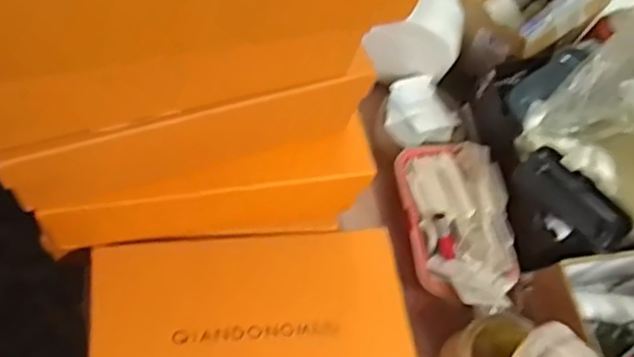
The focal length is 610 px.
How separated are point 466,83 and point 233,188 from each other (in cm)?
36.5

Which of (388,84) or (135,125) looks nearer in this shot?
(135,125)

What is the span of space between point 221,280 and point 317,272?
9.0 centimetres

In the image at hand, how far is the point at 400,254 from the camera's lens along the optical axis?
69.9 cm

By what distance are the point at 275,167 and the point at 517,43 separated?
0.33m

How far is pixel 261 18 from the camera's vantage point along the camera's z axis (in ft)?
1.13

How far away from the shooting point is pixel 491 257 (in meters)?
0.67

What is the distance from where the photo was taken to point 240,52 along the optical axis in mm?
379

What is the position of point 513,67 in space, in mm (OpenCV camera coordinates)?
(217, -127, 725)

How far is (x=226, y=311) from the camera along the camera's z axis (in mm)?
562

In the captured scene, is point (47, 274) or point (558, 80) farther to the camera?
point (47, 274)

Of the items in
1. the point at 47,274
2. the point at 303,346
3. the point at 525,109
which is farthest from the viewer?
the point at 47,274

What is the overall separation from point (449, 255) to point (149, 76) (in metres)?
0.41

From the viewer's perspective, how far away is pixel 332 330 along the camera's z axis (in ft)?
1.88

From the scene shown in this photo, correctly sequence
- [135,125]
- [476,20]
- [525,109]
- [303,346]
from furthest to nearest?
[476,20] → [525,109] → [303,346] → [135,125]

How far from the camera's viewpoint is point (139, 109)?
0.42 m

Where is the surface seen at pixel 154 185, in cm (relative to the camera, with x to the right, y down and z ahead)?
(-14.0, 0.6, 50.8)

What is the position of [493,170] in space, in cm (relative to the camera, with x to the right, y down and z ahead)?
(18.3, -1.1, 69.0)

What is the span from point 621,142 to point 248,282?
1.336 ft

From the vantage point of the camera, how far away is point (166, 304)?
55.4cm

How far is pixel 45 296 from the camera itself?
119.0 cm

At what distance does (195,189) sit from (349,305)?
17.8 centimetres

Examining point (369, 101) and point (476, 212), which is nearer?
point (476, 212)
